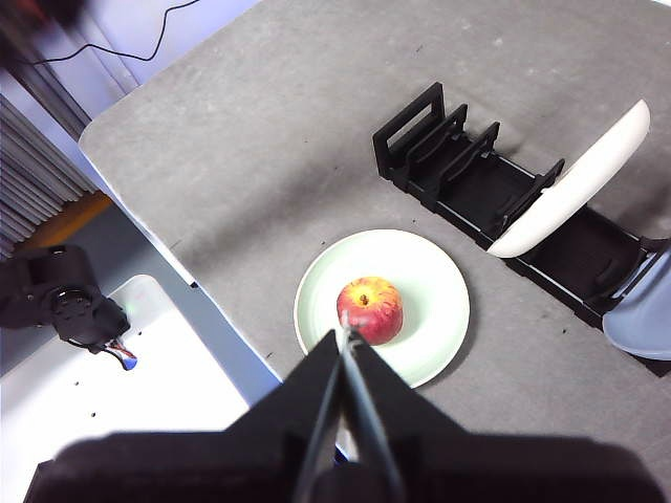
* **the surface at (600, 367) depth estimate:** 490 millimetres.
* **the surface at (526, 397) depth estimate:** 489 millimetres.
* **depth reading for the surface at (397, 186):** 643 millimetres.
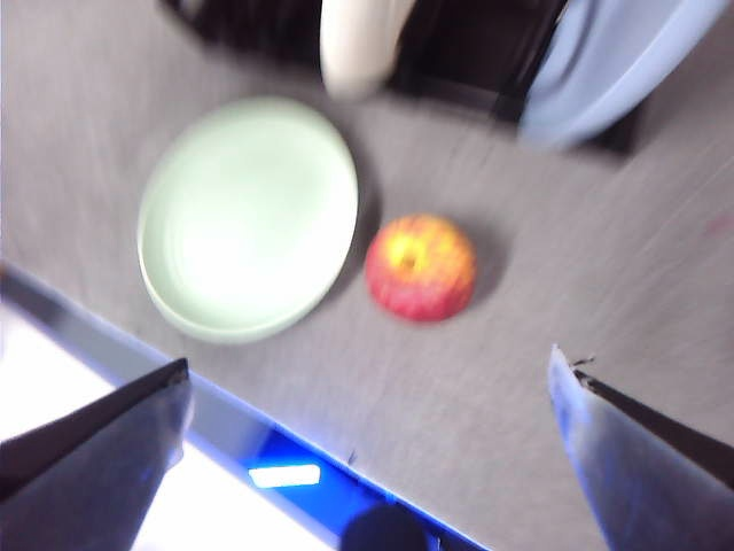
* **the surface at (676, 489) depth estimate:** 82 millimetres.
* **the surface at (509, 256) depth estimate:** 376 millimetres.
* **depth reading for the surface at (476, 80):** 412 millimetres.
